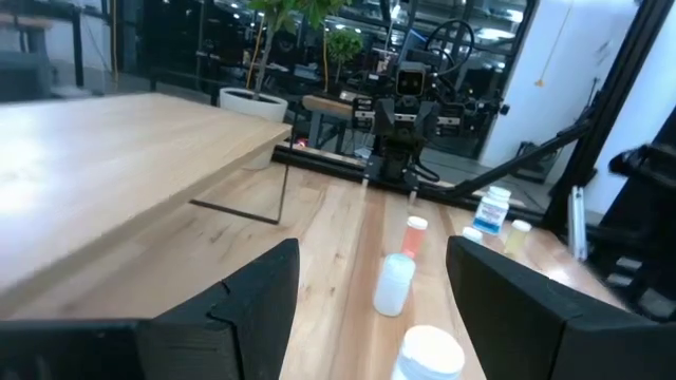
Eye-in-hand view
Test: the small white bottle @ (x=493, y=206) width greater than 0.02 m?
Yes.
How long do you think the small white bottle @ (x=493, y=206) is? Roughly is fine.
Approximately 0.09 m.
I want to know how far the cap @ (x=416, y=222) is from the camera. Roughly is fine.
Approximately 0.47 m.
